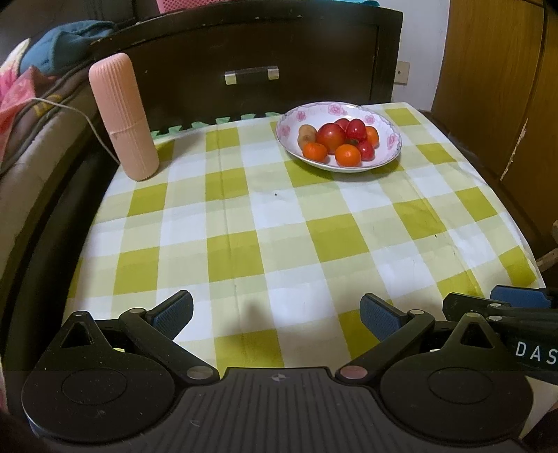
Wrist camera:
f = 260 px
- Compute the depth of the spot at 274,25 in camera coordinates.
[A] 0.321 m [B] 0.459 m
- A
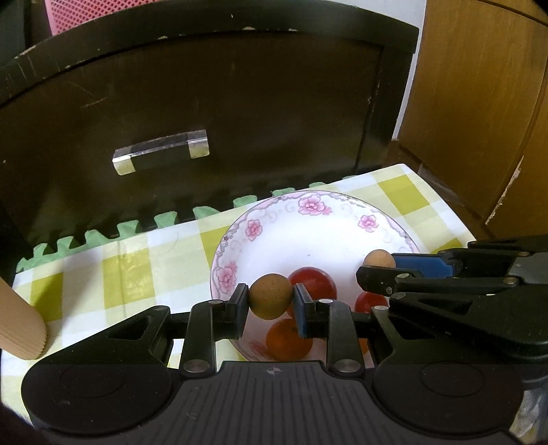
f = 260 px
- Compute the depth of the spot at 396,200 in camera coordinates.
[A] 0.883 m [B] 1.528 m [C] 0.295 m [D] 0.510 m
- C
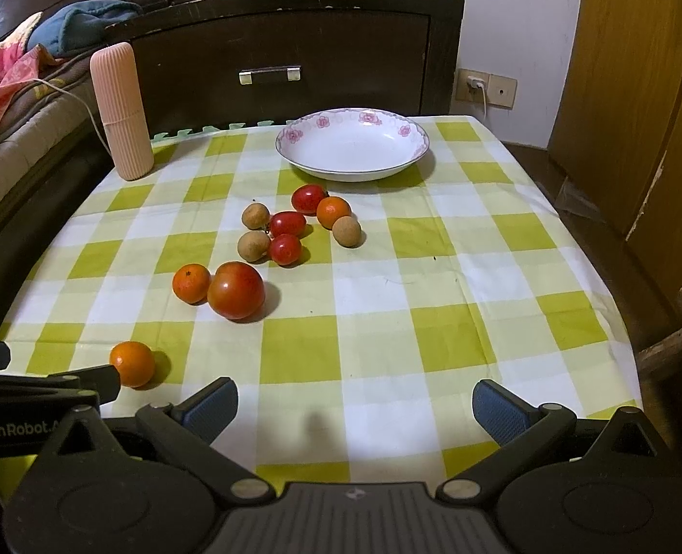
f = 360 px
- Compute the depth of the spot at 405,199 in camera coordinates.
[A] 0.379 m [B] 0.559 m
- A
